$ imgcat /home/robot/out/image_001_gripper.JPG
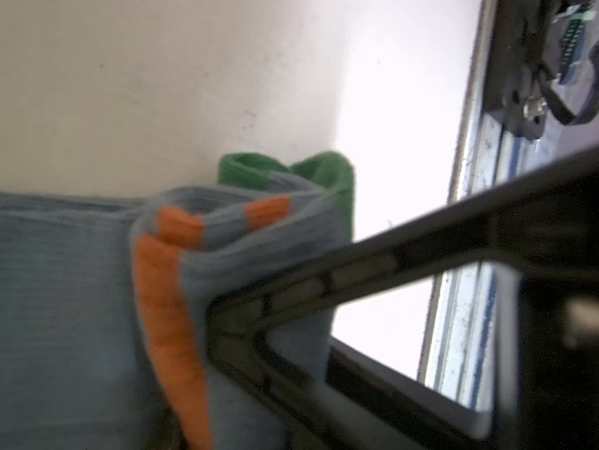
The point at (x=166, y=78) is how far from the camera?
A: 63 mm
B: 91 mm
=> B
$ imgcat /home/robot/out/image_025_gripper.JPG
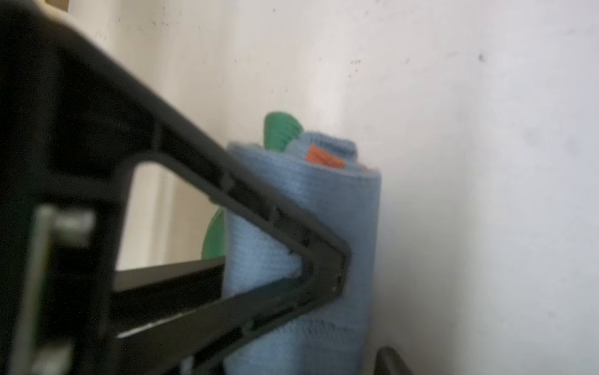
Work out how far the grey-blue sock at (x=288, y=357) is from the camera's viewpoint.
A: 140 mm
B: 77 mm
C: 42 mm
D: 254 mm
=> B
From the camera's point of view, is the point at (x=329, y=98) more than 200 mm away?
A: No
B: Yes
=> A
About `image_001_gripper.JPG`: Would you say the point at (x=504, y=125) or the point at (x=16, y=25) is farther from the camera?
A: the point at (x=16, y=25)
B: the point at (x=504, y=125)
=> B
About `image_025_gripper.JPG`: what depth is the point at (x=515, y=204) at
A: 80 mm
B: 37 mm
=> A
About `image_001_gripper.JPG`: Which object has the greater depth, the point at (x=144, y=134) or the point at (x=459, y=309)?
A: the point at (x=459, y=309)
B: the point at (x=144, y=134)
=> A
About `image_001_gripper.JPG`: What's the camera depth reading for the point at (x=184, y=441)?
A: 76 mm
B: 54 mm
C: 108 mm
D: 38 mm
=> A
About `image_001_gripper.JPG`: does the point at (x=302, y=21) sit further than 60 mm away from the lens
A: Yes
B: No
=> A
